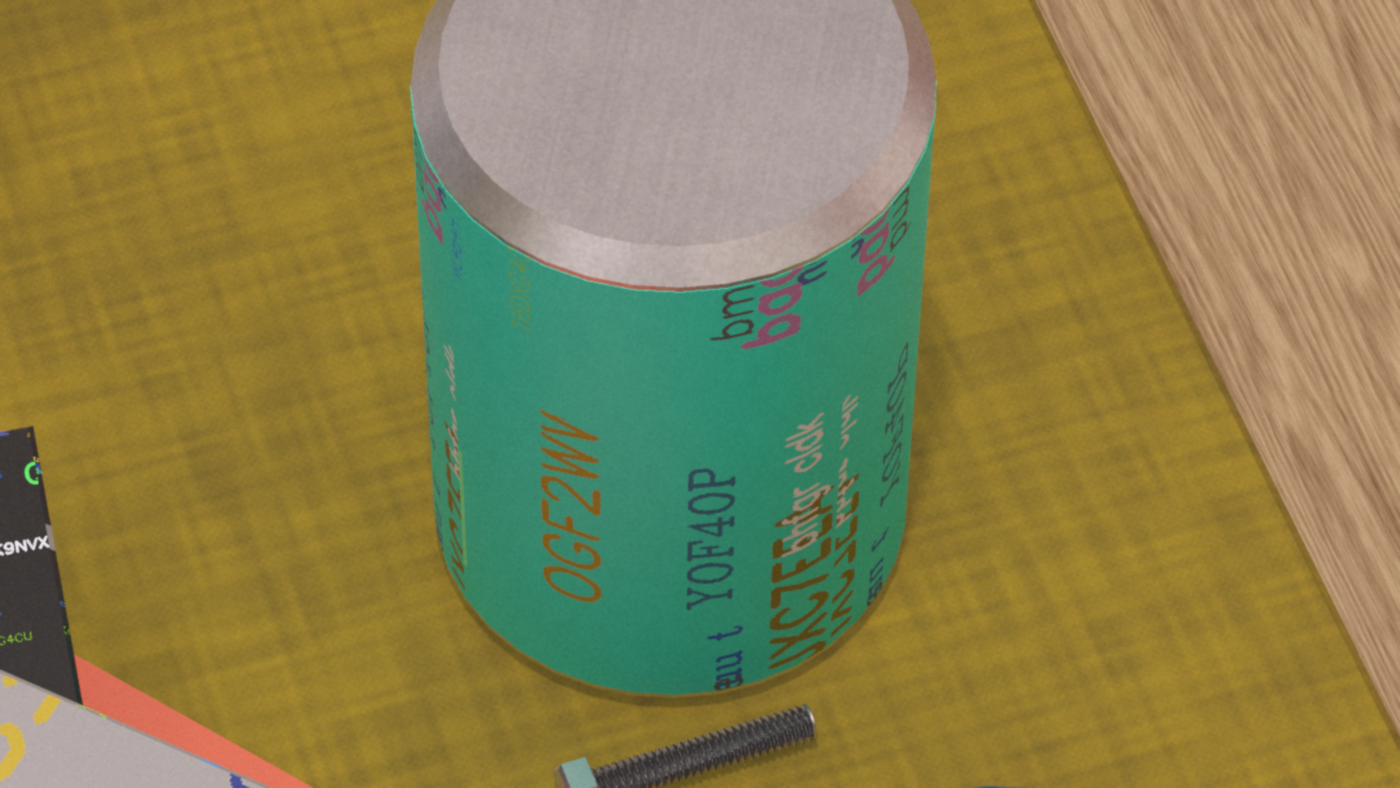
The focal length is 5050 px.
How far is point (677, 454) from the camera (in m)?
0.720
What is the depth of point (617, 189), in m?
0.694
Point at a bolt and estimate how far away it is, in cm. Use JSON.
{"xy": [694, 753], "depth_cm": 76.2}
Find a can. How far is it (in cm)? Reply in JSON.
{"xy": [671, 323], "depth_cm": 69.6}
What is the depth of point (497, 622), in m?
0.774
